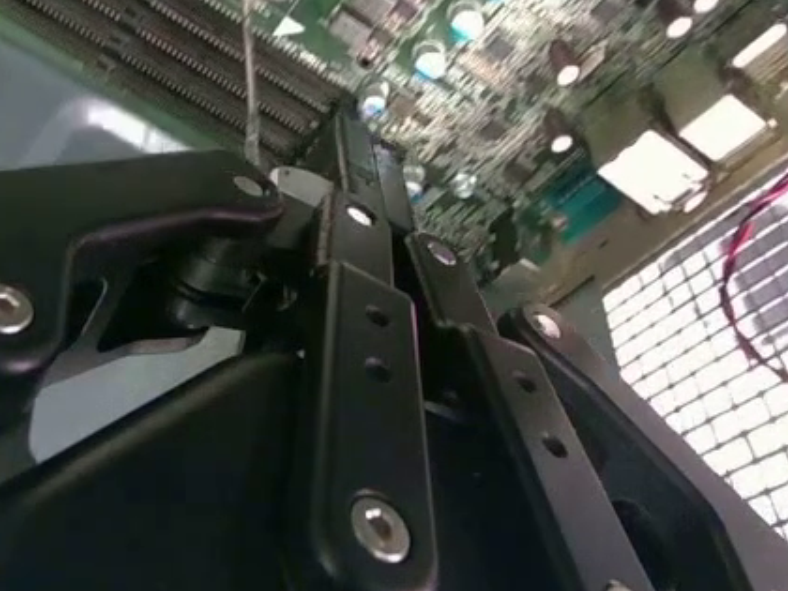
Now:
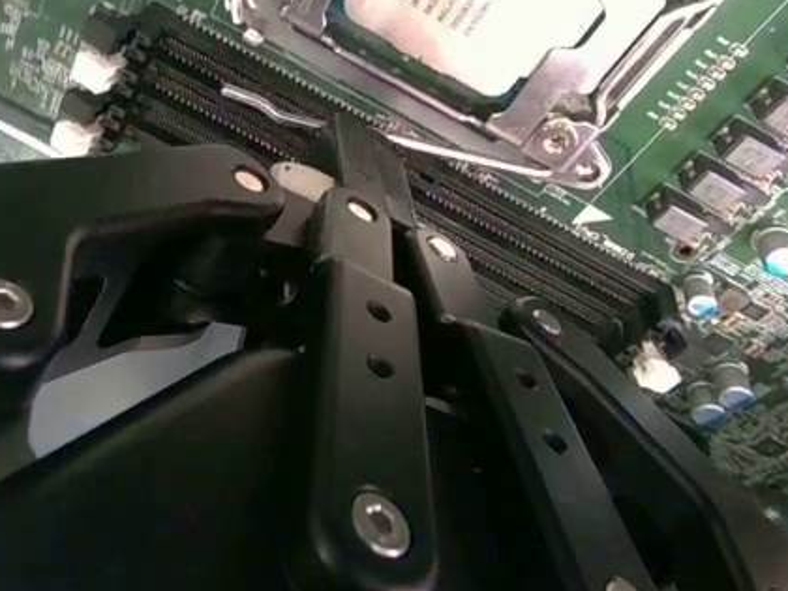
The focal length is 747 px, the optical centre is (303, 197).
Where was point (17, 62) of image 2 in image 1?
out of view
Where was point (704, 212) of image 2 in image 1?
[374, 27]
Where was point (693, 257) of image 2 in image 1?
[371, 69]
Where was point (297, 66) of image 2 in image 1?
out of view
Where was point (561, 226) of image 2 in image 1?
[265, 37]
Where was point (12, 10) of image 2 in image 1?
out of view
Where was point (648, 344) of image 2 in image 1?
hidden
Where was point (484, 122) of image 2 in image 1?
out of view
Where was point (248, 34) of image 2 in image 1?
out of view
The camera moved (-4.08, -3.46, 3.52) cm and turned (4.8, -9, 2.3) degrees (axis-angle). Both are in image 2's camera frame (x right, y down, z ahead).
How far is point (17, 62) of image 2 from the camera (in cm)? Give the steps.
In image 1: out of view, so can't triangulate
Depth ~ 18.8 cm
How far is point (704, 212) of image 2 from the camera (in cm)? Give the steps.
In image 1: (374, 27)
Lens distortion: small
With the camera's turn undone = (374, 27) rotated by (-4.8, 9, -2.3) degrees = (487, 83)
Shift in x = 487 - 704 = -217 px
Pixels from centre = 487 - 303 = 184 px
Depth = (focal length * move right - pixels from centre * move ahead) / shift = (747 * (-4.08) - 184 * 3.52) / (-217) = (-3047.76 - 647.68) / (-217) = -3695.44 / (-217) = 17.0 cm
